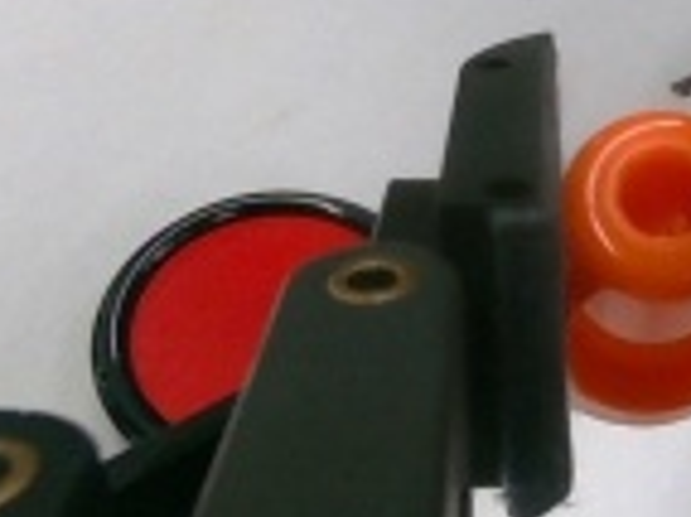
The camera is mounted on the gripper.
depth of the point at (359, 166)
About 25.7 cm from the camera.

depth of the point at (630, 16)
About 28.9 cm from the camera.

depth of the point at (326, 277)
About 7.9 cm from the camera.

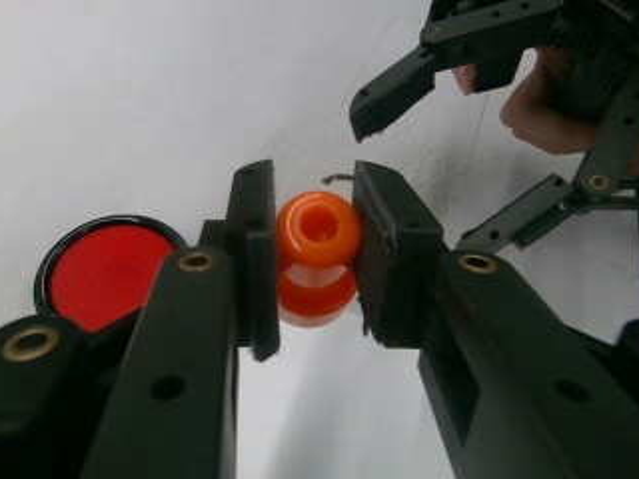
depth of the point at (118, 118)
About 25.7 cm from the camera.

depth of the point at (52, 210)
About 21.2 cm from the camera.

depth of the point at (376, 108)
About 17.4 cm from the camera.

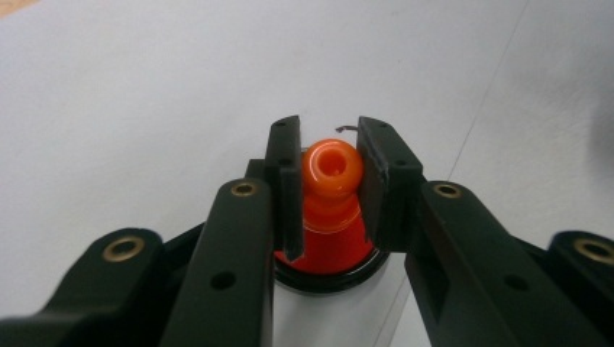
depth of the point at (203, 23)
About 21.9 cm from the camera.

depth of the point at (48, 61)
About 18.9 cm from the camera.

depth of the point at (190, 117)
About 17.5 cm from the camera.

